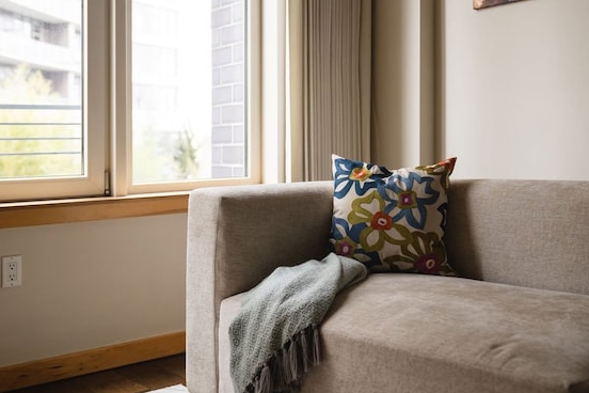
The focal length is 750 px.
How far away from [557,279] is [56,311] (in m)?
1.79

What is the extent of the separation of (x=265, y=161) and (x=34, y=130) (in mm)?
1111

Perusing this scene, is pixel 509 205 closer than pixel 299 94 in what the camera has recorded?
Yes

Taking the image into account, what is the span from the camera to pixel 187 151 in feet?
10.9

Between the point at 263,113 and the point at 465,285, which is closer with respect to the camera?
the point at 465,285

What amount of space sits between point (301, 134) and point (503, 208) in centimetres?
125

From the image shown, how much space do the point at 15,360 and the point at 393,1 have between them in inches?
90.2

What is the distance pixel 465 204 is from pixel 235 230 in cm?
80

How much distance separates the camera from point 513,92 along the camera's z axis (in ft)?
10.4

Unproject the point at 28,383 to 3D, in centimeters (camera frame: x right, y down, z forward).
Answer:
(-97, 68, 274)

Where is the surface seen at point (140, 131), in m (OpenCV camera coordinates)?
(-0.65, -0.27, 3.15)

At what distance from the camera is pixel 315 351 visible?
197 centimetres

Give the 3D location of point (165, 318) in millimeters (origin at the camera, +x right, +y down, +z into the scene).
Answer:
(-540, 513, 3155)

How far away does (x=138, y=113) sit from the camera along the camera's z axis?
3144 mm

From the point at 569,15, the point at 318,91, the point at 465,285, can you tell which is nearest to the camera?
the point at 465,285

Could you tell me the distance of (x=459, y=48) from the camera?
3.38 meters

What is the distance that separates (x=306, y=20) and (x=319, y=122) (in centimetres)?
47

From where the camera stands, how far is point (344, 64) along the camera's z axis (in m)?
3.57

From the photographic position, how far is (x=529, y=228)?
2.36 m

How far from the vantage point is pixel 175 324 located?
3.19 m

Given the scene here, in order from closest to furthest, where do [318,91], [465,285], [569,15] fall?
[465,285], [569,15], [318,91]

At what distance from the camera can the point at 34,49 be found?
2812 mm
